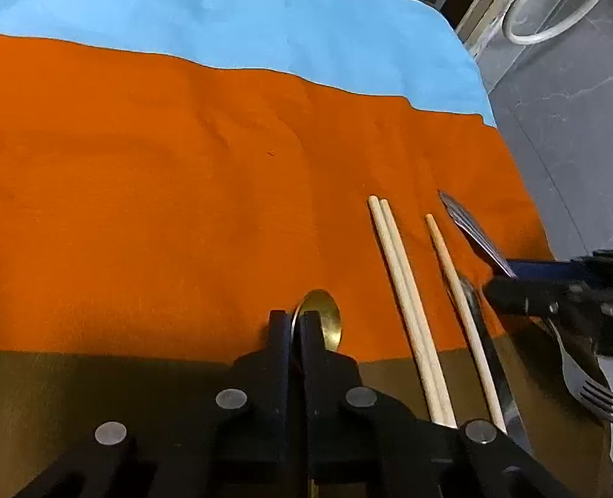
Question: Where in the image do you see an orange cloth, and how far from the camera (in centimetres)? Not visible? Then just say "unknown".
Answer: 109,190, 13.0 cm

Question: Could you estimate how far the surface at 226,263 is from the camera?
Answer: Roughly 13.5 cm from the viewpoint.

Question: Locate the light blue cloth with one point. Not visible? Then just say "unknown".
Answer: 148,1

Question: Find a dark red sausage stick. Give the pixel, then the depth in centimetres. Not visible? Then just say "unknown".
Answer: unknown

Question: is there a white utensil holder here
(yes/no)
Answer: no

